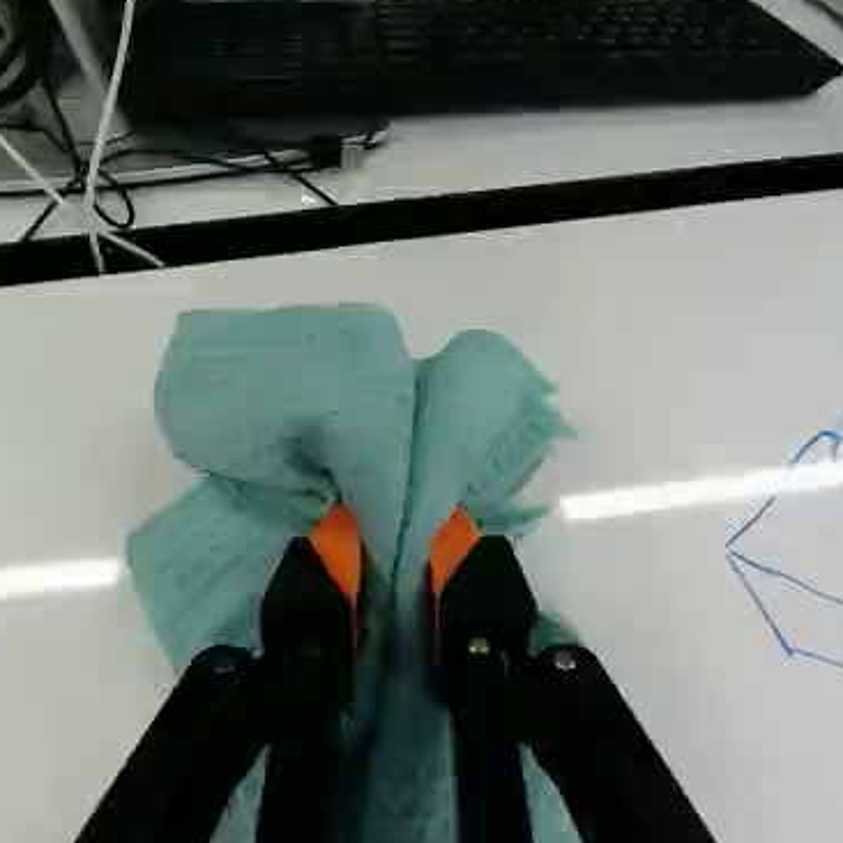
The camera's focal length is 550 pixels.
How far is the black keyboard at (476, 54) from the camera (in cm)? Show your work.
True size ≈ 42.9 cm
Edge pixels: (129, 61), (818, 49)
Size in the image = √((818 - 129)² + (61 - 49)²) = 689 px
Depth = focal length · true size / size in the image = 550 · 42.9 / 689 = 34.2 cm
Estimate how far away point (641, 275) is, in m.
0.29
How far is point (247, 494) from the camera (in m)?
0.18
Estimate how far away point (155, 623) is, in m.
0.17
